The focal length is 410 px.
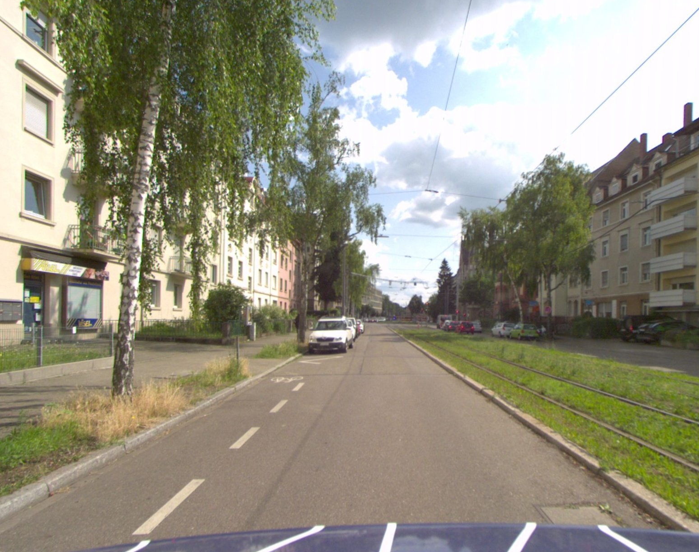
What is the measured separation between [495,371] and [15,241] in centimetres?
1717

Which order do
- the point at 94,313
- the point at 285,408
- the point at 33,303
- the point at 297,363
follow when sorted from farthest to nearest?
the point at 94,313 > the point at 33,303 > the point at 297,363 > the point at 285,408

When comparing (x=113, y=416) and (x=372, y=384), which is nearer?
(x=113, y=416)

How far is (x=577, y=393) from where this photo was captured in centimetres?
792

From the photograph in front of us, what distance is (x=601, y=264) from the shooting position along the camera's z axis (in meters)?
41.6

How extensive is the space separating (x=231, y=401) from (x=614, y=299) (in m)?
41.9

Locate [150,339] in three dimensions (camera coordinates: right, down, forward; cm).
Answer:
(-922, 308, 2036)

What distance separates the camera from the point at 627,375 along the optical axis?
35.2ft

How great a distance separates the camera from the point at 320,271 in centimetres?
7085

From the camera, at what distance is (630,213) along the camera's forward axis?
37089 mm

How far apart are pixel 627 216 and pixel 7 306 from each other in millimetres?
46092

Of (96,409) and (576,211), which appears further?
(576,211)

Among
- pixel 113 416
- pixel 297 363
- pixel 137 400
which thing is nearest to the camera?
pixel 113 416

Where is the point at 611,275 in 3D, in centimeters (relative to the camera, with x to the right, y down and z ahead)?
(2690, -7, 3958)

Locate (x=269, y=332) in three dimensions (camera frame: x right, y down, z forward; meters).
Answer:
(-5.15, 3.85, 27.96)

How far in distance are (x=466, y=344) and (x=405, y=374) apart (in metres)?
12.5

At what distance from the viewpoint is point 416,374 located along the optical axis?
36.0 feet

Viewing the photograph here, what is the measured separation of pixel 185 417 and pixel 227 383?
10.4ft

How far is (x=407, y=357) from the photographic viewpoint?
51.0 feet

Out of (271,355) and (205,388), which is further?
(271,355)

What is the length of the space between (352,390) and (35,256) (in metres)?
14.3

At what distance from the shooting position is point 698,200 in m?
28.9

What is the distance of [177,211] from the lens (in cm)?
740
